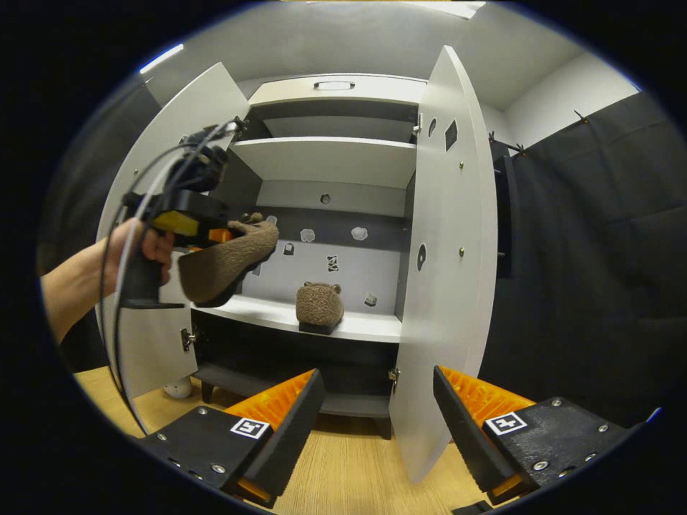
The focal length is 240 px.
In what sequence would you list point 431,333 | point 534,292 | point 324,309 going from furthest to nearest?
point 534,292 > point 324,309 > point 431,333

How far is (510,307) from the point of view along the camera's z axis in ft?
2.55

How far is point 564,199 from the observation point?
0.59m

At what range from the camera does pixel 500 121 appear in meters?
1.44

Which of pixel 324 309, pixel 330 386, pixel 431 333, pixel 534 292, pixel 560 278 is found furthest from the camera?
pixel 534 292

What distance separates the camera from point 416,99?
17.30 inches

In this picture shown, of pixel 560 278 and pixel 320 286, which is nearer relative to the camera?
pixel 320 286

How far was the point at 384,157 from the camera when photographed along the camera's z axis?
20.24 inches

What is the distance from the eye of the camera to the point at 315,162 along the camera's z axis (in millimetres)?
590

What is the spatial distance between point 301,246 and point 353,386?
499mm

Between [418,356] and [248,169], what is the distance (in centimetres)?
71.3

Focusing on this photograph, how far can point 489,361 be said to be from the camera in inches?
30.73

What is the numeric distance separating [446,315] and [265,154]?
0.60 m

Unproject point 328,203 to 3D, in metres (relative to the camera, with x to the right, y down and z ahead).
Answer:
(-0.054, -0.202, 0.739)

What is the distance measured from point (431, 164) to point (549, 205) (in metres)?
0.85

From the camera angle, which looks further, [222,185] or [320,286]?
[222,185]

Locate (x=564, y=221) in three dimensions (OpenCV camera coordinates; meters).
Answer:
(0.890, -0.182, 0.593)

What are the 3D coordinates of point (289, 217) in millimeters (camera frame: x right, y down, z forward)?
(-183, -150, 742)

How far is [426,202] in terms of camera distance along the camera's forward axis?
32.7 cm

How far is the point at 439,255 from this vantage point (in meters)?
0.25

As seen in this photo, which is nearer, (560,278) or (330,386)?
(330,386)

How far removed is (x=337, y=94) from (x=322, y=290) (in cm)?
55.9

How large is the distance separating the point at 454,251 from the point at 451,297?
0.05 meters
